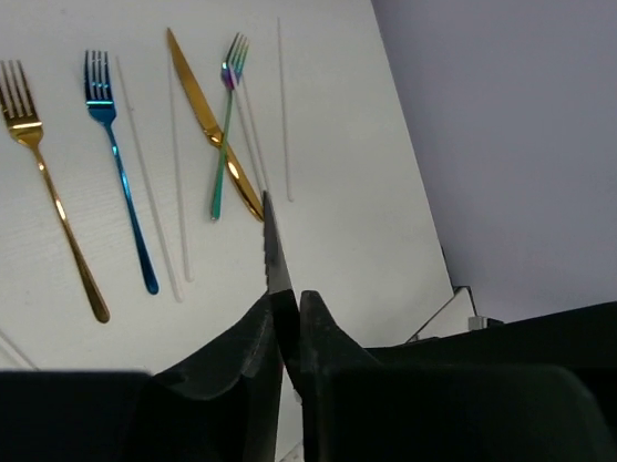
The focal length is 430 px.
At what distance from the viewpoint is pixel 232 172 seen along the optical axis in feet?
1.518

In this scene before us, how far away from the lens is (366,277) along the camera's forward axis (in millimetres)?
597

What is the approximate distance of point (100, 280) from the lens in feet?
1.184

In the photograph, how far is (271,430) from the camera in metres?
0.103

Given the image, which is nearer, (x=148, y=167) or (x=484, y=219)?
(x=148, y=167)

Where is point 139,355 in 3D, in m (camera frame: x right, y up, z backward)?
(-0.149, -0.109, -0.374)

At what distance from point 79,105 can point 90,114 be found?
1.1cm

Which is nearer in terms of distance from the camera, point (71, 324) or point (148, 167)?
point (71, 324)

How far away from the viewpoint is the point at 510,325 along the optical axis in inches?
6.33

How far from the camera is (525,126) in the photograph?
0.643m

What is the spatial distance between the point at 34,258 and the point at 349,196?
38.3 centimetres

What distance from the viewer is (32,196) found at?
33.5cm

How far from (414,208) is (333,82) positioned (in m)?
0.239

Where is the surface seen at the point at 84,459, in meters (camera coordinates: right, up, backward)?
(-0.016, -0.016, -0.029)

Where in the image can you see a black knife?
[273,242]

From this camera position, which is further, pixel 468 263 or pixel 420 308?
pixel 468 263

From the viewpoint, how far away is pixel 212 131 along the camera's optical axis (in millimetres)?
453

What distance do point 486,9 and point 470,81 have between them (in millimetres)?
99
